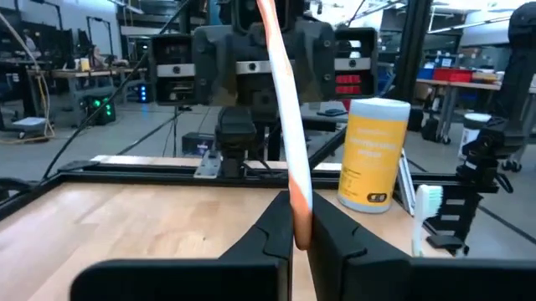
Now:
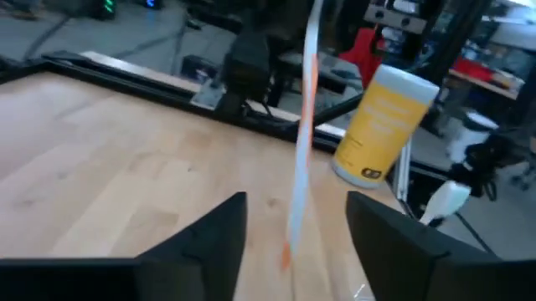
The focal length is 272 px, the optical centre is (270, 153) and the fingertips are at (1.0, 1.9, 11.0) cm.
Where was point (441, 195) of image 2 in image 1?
[420, 198]
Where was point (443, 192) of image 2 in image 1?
[420, 195]
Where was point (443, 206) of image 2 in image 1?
[424, 209]
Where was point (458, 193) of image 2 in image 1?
[431, 192]
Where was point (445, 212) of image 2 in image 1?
[429, 213]
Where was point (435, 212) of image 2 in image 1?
[421, 217]
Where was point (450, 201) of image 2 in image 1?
[427, 202]
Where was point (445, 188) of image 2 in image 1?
[420, 191]
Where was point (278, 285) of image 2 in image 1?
out of view
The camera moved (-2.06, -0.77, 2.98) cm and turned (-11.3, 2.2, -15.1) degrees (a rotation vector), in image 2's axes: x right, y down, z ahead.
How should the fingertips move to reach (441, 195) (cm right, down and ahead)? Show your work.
Match in image 1: (420, 198)
Lens distortion: small
Corrected for the turn = (420, 198) rotated by (11.3, -2.2, 15.1) degrees = (394, 179)
Disparity in x = 394 − 441 = -47 px
Pixels from centre = 394 − 270 = 124 px
Depth = (focal length × move right − pixels from centre × move ahead) ÷ disparity = (272 × (-2.06) − 124 × 2.98) ÷ (-47) = (-560.32 − 369.52) ÷ (-47) = -929.84 ÷ (-47) = 19.8 cm
Right of the camera ≈ 12.6 cm
Down from the camera ≈ 3.1 cm
Offset = (right, down, depth) − fingertips = (12.6, 3.1, 19.8) − (1.0, 1.9, 11.0) = (11.6, 1.2, 8.8) cm
Between the fingers? no
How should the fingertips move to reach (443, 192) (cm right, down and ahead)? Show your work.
Match in image 1: (420, 195)
Lens distortion: small
Corrected for the turn = (420, 195) rotated by (11.3, -2.2, 15.1) degrees = (395, 176)
Disparity in x = 395 − 443 = -48 px
Pixels from centre = 395 − 270 = 125 px
Depth = (focal length × move right − pixels from centre × move ahead) ÷ disparity = (272 × (-2.06) − 125 × 2.98) ÷ (-48) = (-560.32 − 372.5) ÷ (-48) = -932.82 ÷ (-48) = 19.4 cm
Right of the camera ≈ 12.5 cm
Down from the camera ≈ 2.9 cm
Offset = (right, down, depth) − fingertips = (12.5, 2.9, 19.4) − (1.0, 1.9, 11.0) = (11.5, 1.0, 8.4) cm
Between the fingers? no
